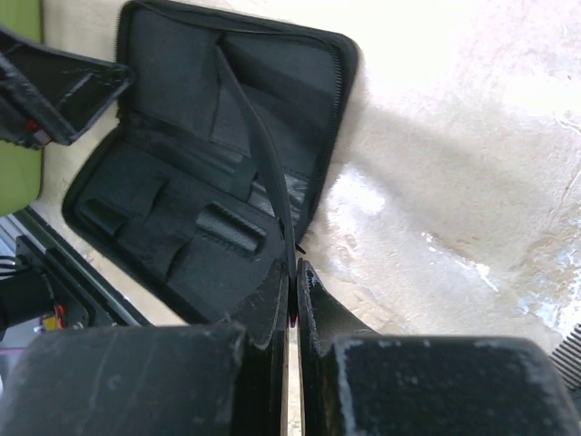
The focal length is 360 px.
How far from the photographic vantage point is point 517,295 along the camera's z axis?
7.25 inches

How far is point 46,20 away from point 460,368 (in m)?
0.503

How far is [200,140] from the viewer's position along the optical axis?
275mm

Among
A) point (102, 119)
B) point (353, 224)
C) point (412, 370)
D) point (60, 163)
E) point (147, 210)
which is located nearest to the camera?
point (412, 370)

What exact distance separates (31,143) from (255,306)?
25.1cm

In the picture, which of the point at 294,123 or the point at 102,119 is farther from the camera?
the point at 102,119

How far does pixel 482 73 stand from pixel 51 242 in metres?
0.538

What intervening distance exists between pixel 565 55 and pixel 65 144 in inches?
11.89

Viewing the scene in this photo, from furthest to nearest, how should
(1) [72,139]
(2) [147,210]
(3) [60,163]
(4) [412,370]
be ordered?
(3) [60,163] > (2) [147,210] > (1) [72,139] > (4) [412,370]

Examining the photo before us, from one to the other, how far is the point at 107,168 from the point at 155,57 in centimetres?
10.6

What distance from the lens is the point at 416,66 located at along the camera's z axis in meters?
0.189

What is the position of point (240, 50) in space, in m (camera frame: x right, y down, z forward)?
(-0.038, -0.115, 0.236)

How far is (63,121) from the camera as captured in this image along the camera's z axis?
0.246 m

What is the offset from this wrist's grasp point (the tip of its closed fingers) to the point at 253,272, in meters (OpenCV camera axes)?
(-0.028, 0.015, 0.092)

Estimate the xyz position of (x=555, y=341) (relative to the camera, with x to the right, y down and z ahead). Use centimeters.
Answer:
(13.0, 5.9, 17.9)

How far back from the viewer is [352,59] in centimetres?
20.1

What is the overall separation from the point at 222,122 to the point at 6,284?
38.8cm

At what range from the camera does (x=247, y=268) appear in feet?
0.801

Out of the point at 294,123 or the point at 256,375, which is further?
the point at 294,123

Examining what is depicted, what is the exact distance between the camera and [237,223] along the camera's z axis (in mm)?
252

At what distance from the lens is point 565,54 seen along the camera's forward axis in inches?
6.09

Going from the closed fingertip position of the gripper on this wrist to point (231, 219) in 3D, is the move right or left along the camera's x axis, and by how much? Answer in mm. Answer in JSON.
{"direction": "left", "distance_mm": 46}

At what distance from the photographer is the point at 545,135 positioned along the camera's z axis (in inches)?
6.47

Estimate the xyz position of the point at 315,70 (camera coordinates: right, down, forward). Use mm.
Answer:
(11, -92, 215)

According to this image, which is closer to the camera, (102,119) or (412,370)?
(412,370)

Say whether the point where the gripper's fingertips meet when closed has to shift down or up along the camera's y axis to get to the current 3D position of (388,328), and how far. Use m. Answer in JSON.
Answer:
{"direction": "down", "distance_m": 0.049}

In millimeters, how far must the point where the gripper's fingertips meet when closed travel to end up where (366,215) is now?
88
